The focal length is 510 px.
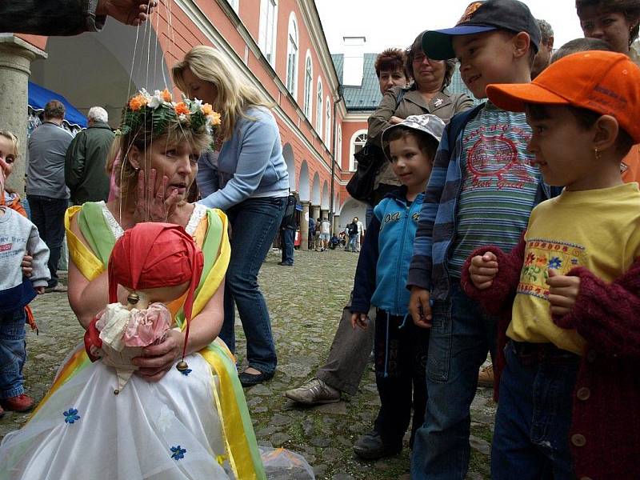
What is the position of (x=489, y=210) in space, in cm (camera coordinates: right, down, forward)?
(56, -10, 168)

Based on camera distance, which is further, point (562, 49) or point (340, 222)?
point (340, 222)

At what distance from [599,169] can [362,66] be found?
1570 inches

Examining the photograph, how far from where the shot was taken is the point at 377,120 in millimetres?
2873

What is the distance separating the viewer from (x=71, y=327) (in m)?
4.34

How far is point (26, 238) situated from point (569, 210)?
2650 mm

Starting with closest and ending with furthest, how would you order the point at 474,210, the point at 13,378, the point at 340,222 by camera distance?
the point at 474,210 < the point at 13,378 < the point at 340,222

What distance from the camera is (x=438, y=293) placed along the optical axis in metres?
1.75

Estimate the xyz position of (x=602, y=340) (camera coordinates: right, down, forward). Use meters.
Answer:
(0.61, 0.22, 1.10)

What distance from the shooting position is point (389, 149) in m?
2.31

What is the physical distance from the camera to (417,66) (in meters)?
2.77

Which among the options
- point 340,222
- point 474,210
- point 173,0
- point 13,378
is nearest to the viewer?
point 474,210

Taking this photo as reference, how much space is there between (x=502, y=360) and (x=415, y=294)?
0.41 m

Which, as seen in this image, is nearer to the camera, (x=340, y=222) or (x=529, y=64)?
(x=529, y=64)

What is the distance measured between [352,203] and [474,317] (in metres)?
39.0

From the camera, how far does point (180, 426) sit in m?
1.37

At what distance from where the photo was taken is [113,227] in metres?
1.80

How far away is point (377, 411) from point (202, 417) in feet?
5.02

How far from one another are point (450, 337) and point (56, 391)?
1.23m

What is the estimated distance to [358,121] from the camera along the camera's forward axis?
37125 mm

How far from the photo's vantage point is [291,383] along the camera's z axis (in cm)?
318

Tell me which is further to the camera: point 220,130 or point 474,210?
point 220,130

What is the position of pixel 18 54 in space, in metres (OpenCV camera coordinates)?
(-3.28, -2.02, 5.51)
